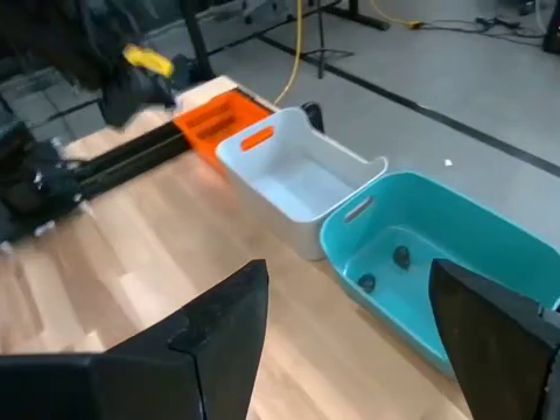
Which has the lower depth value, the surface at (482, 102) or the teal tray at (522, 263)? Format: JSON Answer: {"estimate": "teal tray at (522, 263)"}
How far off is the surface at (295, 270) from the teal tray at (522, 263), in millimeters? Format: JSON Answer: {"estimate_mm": 238}
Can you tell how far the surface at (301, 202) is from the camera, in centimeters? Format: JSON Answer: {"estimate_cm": 51.8}
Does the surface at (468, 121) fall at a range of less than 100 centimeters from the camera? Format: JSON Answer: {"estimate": false}
